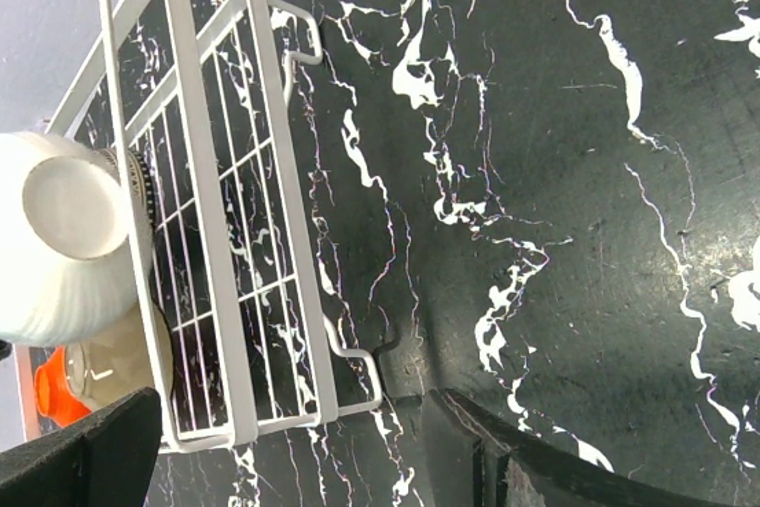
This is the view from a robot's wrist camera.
Estimate how far from the lens the white bowl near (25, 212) is. Answer in centimeters. A rough figure will do.
About 25 cm.
Are my finger tips less than 6.9 cm off from the rack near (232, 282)? Answer yes or no.
No.
If you want to line up with the white bowl, is it a left or a right move?
Left.
